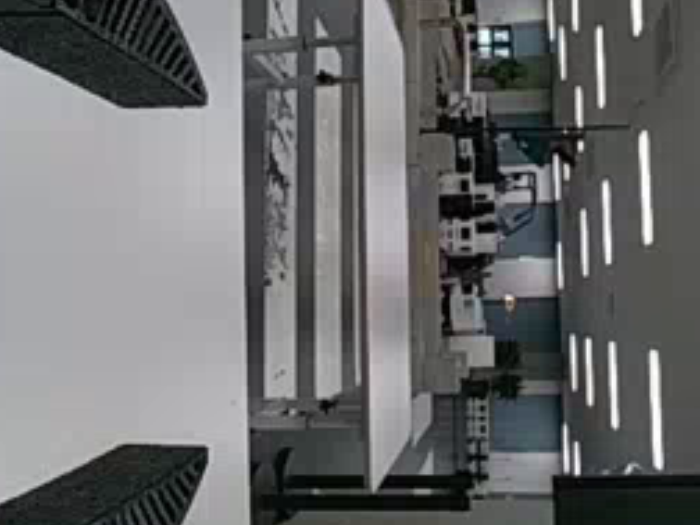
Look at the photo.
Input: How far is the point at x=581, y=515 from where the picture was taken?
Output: 5.2 feet
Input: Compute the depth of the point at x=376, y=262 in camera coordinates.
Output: 4.5 feet
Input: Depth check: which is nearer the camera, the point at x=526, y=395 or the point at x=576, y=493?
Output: The point at x=576, y=493
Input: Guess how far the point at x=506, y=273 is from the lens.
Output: 33.9 feet
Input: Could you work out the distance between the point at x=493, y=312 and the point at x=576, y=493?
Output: 30.1 feet
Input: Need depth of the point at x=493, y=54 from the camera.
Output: 32.7 feet
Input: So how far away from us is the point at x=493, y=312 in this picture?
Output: 34.8 feet
